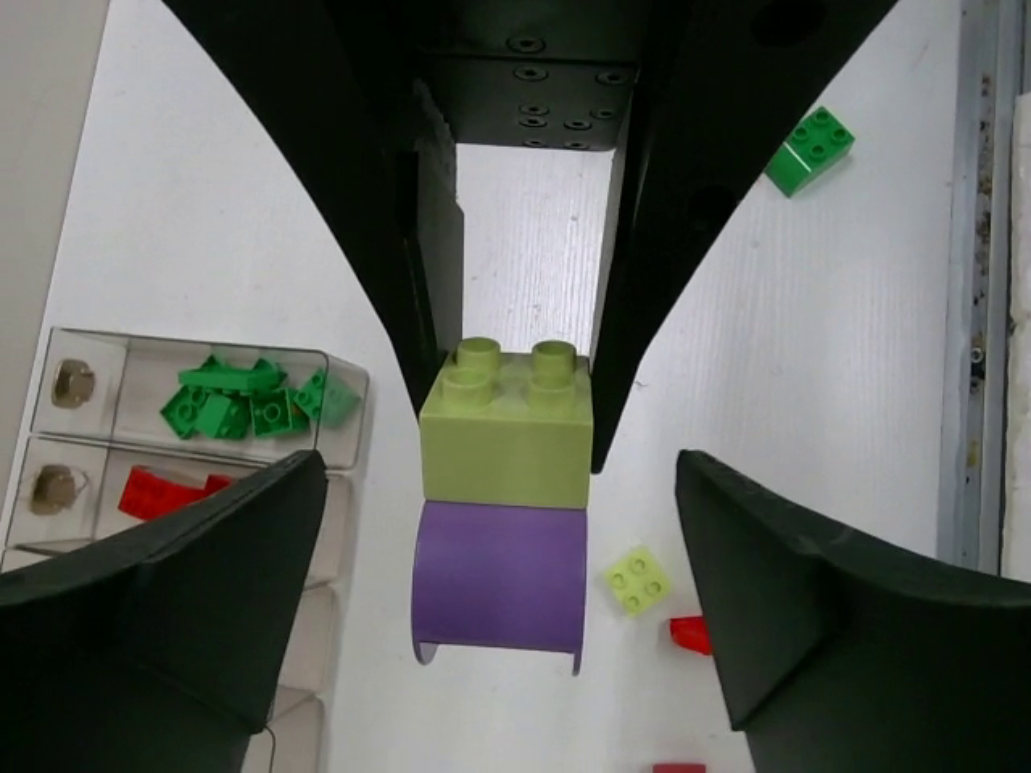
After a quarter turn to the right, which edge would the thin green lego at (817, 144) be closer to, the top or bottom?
bottom
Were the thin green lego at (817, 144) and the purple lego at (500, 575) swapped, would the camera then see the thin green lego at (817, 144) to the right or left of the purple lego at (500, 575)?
left
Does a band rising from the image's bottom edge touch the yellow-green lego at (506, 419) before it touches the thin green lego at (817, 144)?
yes
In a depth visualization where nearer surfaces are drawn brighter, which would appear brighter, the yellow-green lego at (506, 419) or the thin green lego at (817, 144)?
the yellow-green lego
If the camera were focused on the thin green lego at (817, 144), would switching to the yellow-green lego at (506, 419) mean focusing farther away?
no
